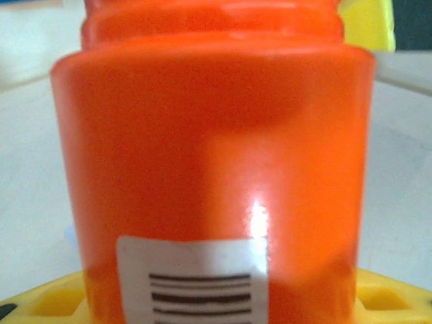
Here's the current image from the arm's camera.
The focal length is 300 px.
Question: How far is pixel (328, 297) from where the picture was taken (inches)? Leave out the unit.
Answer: 2.2

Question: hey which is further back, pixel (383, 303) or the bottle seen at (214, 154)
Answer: pixel (383, 303)

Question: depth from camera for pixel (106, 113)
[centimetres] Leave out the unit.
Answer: 4.8

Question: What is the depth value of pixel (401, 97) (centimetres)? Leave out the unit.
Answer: 55.3

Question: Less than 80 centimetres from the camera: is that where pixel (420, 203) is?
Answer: yes

